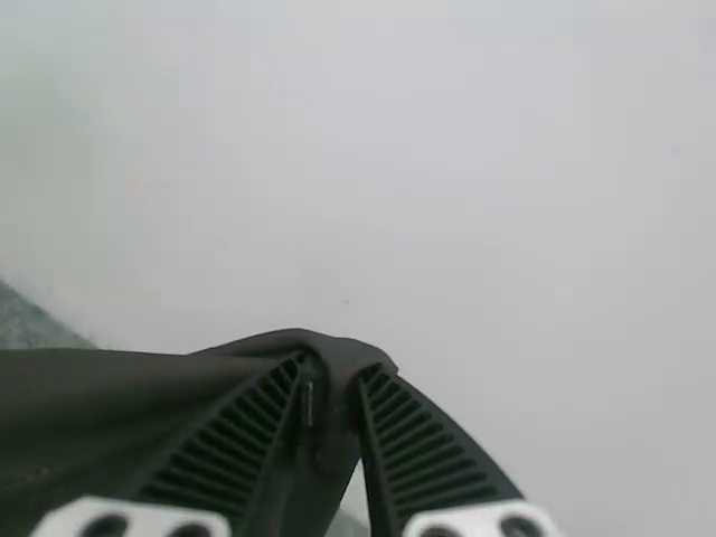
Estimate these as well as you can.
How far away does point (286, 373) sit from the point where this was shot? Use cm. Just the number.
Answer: 11.8
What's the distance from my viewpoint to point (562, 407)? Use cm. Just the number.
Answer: 30.6
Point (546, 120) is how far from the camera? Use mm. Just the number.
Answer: 261
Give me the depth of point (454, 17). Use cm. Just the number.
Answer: 25.1
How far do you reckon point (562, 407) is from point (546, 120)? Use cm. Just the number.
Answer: 16.9
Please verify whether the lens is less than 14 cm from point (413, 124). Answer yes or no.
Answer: No
